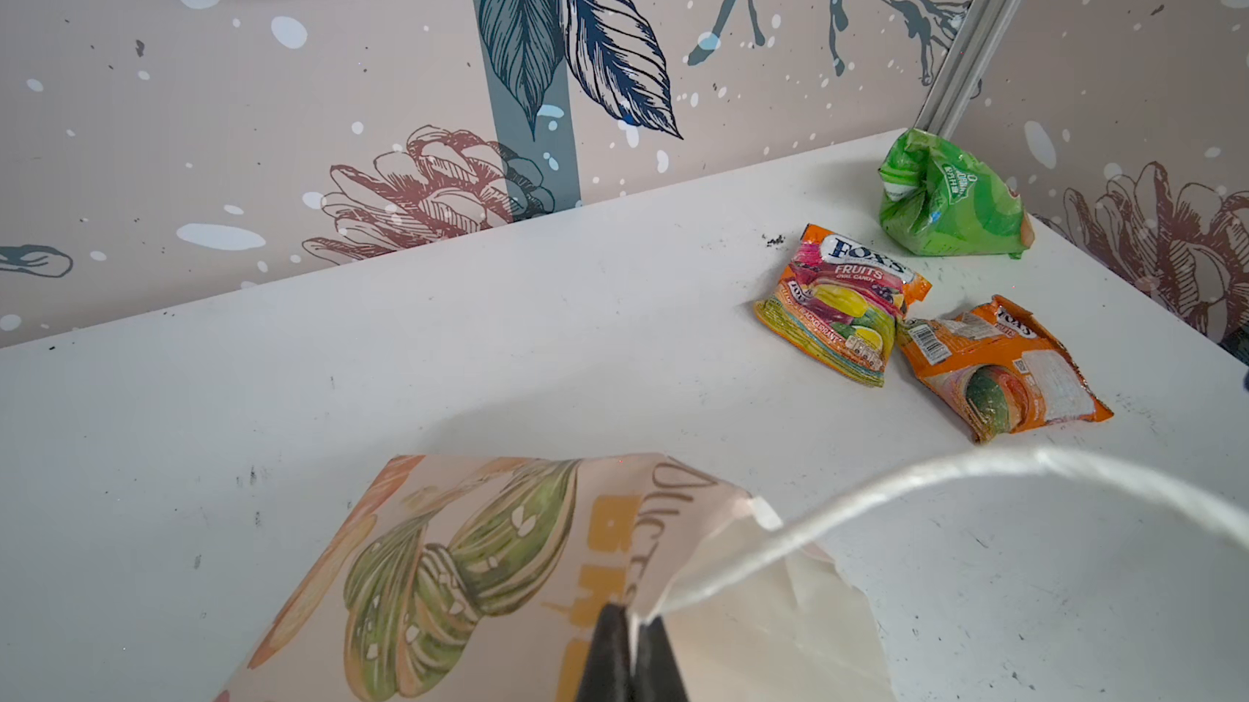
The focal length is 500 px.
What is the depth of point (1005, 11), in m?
0.639
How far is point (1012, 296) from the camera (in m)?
0.530
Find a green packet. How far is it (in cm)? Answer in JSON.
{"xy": [953, 211], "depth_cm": 50.4}
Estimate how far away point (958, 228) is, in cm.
52.4
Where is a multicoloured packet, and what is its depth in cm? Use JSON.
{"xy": [845, 293], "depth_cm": 47.1}
